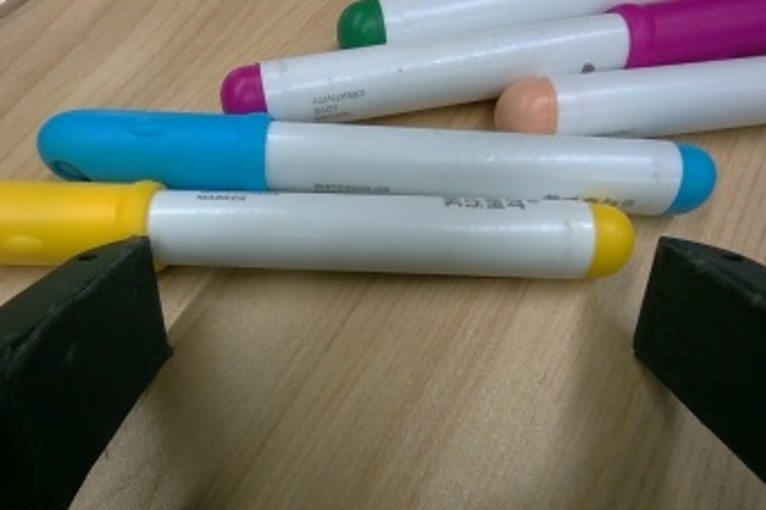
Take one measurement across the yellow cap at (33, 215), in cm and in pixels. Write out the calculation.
True size ≈ 1.5 cm
Endpoints: (33, 183), (33, 263)
Size in pixels = 263 - 183 = 80 px
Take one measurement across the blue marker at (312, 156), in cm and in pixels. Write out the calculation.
True size ≈ 13.4 cm
Endpoints: (38, 141), (716, 180)
Size in pixels = √((716 - 38)² + (180 - 141)²) = 679 px
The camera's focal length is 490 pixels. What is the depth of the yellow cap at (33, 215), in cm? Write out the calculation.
Depth = focal length × true size / size in pixels = 490 × 1.5 / 80 = 9.2 cm
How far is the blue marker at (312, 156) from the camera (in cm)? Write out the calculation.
Depth = focal length × true size / size in pixels = 490 × 13.4 / 679 = 9.7 cm
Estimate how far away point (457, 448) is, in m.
0.088
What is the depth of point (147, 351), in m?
0.077
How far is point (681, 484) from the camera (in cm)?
8.6
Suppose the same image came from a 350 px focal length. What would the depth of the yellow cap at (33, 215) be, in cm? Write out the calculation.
Depth = focal length × true size / size in pixels = 350 × 1.5 / 80 = 6.6 cm
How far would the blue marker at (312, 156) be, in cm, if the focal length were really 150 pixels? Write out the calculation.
Depth = focal length × true size / size in pixels = 150 × 13.4 / 679 = 3.0 cm
